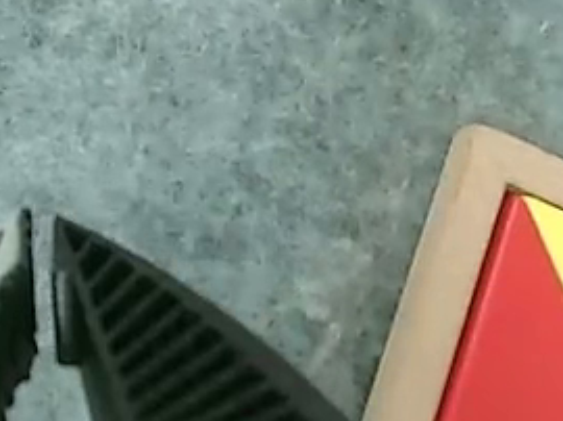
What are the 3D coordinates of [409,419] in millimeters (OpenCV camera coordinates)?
(24, 39, 189)

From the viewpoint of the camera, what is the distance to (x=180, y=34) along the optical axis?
194 millimetres

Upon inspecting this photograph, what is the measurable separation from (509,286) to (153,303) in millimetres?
106

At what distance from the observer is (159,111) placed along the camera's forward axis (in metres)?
0.191

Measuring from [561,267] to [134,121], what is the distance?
0.091 m

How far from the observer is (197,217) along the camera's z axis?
7.48 inches

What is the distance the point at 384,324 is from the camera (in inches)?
7.78

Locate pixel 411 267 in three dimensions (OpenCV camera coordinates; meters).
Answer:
(0.026, 0.011, 0.198)

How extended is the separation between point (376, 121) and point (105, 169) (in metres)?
0.059

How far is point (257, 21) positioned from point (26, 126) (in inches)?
2.15

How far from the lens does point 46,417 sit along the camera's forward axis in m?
0.176

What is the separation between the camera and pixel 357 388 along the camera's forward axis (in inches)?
7.64

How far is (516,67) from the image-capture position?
216 mm

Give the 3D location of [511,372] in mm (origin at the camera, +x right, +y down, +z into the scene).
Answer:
(44, 31, 196)

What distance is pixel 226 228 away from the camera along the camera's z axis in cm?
19.1

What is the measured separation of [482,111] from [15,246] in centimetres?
12.4

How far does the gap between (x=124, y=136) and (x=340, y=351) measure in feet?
0.199

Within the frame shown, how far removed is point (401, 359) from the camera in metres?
0.191
